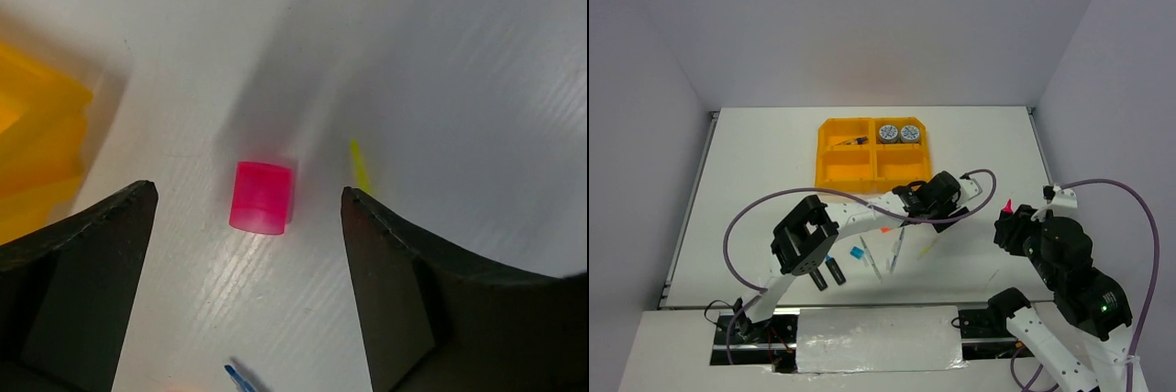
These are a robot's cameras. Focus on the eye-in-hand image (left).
(1) Determine the physical width of the loose pink cap at (x=260, y=198).
Solution: roughly 2.8 cm
